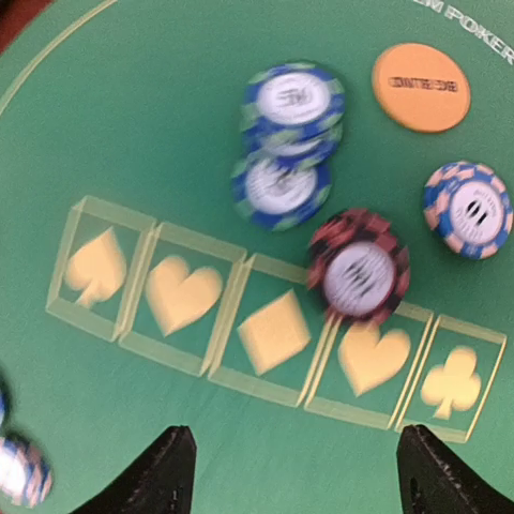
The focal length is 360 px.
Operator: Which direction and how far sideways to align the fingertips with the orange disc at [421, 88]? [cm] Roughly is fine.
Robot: Right: 6 cm
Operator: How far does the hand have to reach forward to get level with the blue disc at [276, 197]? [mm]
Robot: Roughly 88 mm
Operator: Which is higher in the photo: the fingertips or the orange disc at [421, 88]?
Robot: The orange disc at [421, 88]
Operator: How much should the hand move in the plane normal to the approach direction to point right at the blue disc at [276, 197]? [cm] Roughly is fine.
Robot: Left: 1 cm and up: 5 cm
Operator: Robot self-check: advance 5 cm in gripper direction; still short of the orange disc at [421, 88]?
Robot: Yes
